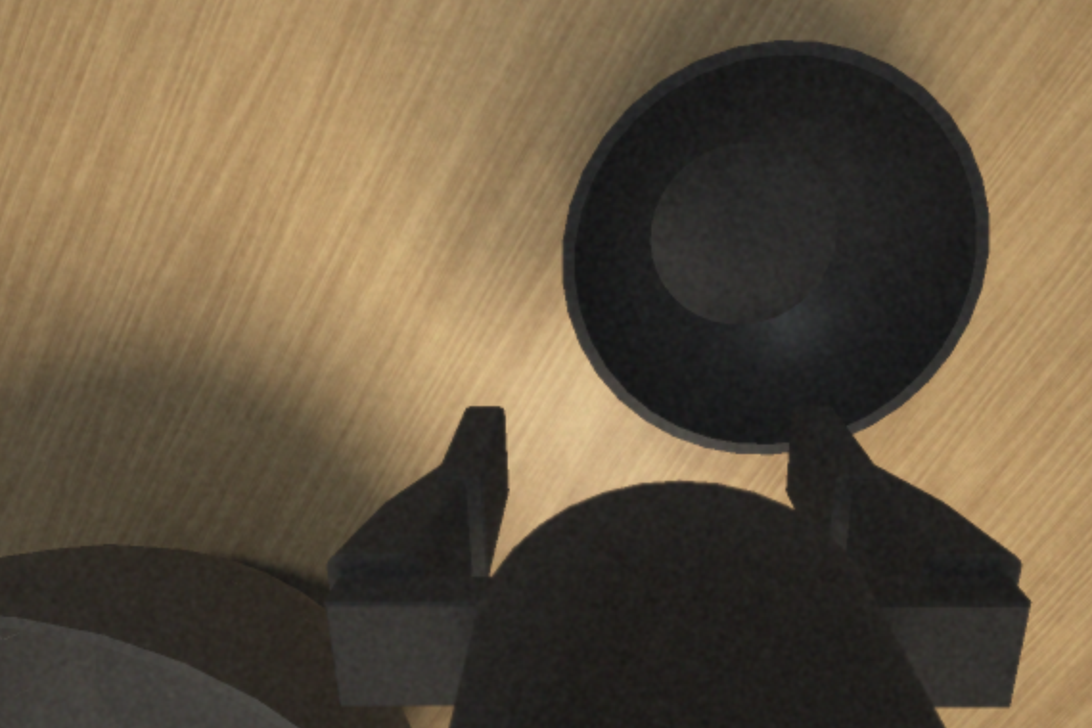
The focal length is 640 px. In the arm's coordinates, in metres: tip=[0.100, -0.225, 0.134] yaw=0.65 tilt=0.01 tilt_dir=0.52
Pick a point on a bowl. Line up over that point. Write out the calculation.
Bowl: at (774, 244)
Going straight down, the gripper lands at: (635, 366)
Error right in the picture: about 0.040 m
Error up in the picture: about 0.039 m
Picture right, in the arm's axes = (cos(yaw), sin(yaw)) = (cos(0.65), sin(0.65)) = (0.796, 0.605)
Picture up, in the arm's axes = (-sin(yaw), cos(yaw)) = (-0.605, 0.796)
Move = error right * picture right + error up * picture up = 0.040 * (0.796, 0.605) + 0.039 * (-0.605, 0.796) = (0.008, 0.055) m
New position = tip + move = (0.100, -0.225) + (0.008, 0.055) = (0.108, -0.170) m
Distance to move = sqrt(0.008^2 + 0.055^2) = 0.056 m
Lined up to begin with (within 0.02 m)? 0.056 >= 0.02, so no
